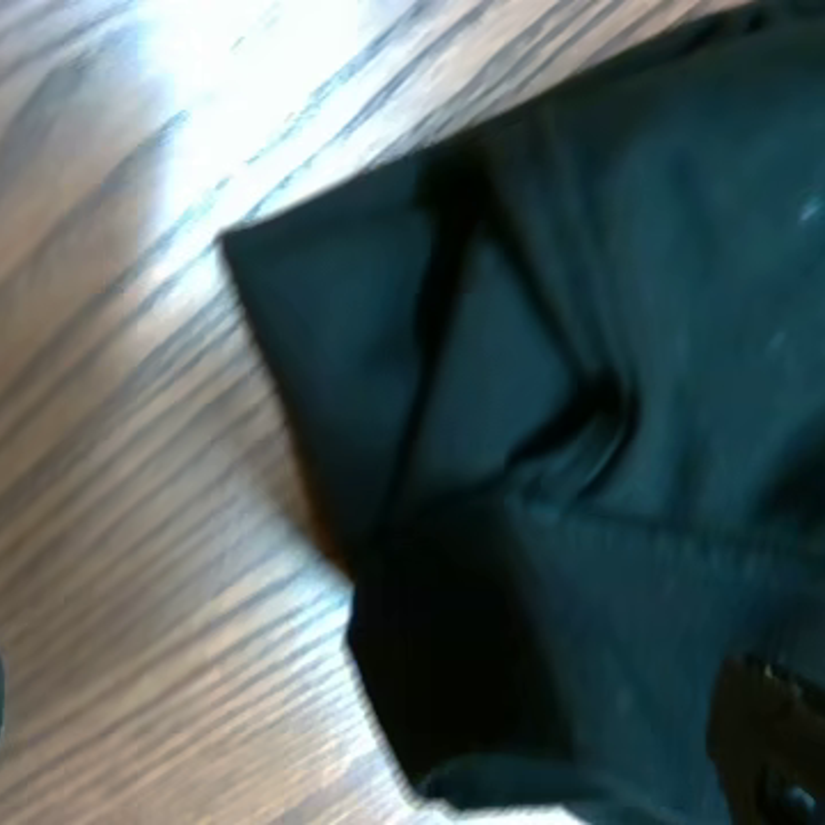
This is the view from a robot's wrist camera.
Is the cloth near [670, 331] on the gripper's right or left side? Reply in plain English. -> For the cloth near [670, 331], it's right.
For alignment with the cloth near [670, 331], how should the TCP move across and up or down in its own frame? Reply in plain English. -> Move 5.7 cm to the right and 2.6 cm up.
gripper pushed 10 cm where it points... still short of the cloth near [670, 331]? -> Nope.
